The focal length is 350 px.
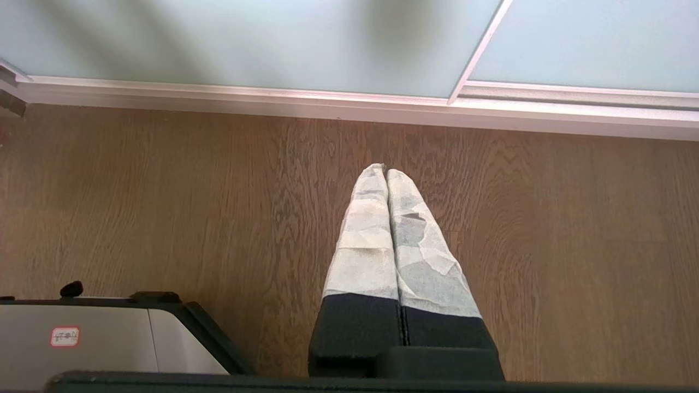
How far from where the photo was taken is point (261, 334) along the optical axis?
642 mm

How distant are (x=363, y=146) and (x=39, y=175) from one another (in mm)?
656

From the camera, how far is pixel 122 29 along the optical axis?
1.662 feet

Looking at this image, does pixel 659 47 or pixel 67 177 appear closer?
pixel 659 47

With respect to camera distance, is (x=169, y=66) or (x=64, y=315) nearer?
(x=64, y=315)

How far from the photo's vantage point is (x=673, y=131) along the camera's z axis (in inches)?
27.87

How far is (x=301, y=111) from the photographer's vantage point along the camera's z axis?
2.320 feet

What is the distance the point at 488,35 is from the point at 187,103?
22.33 inches

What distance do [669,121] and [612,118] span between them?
115 mm

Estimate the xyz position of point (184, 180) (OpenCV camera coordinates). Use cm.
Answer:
(-33.6, -3.5, 69.8)

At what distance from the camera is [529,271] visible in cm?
67.4

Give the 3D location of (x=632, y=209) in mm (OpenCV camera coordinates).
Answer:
(561, 23, 700)

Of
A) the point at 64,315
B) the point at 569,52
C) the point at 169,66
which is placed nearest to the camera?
the point at 64,315

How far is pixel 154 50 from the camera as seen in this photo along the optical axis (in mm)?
553

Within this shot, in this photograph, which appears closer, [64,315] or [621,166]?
[64,315]

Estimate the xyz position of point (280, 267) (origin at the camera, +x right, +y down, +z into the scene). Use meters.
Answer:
(-0.136, 0.132, 0.666)

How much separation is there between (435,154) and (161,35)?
20.26 inches

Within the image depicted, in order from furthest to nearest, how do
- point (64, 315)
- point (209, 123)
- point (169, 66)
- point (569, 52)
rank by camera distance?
point (209, 123)
point (169, 66)
point (569, 52)
point (64, 315)

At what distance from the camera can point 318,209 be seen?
68.9 cm

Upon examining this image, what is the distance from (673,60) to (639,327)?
480 millimetres

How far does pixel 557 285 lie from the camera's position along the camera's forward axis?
2.202 ft

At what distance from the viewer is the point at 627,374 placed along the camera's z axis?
64.8cm

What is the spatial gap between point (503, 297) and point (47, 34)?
87.9 cm
